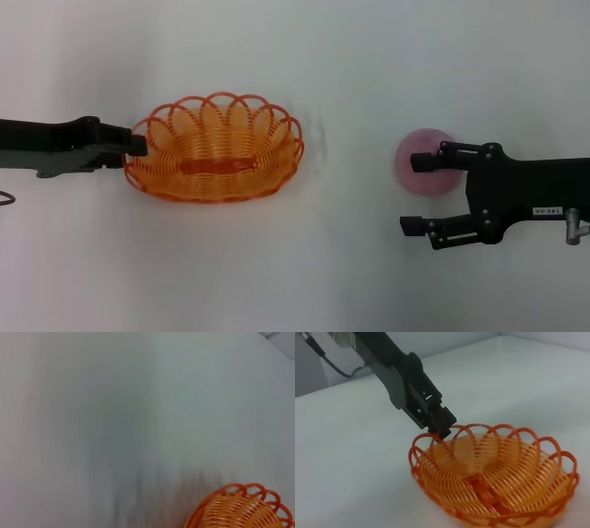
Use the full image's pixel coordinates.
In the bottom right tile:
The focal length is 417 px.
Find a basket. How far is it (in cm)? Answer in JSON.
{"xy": [521, 519], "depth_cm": 30.2}
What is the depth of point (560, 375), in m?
0.634
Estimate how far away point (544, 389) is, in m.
0.596
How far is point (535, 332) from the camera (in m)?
0.822
